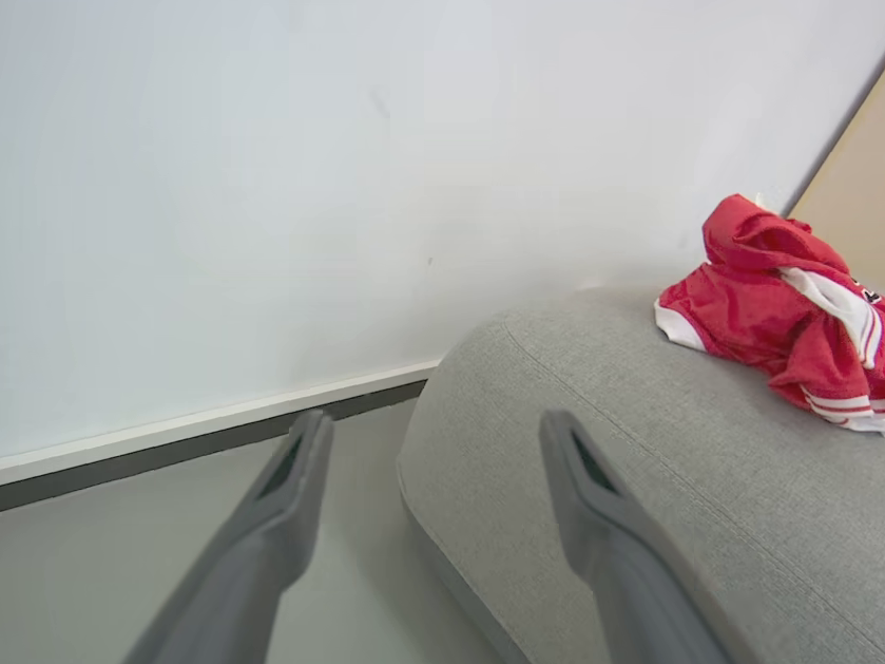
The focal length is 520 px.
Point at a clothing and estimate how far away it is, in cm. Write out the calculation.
Pixel: (793, 321)
Endpoints: (776, 392), (844, 262)
Size in the image = sqrt((844 - 776)^2 + (392 - 262)^2) = 147 px
Physical size ≈ 11.5 cm
Depth = focal length * physical size / size in the image = 520 * 11.5 / 147 = 40.7 cm
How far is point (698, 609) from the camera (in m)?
0.06
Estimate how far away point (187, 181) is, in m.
0.45
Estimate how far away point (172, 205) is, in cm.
45.3
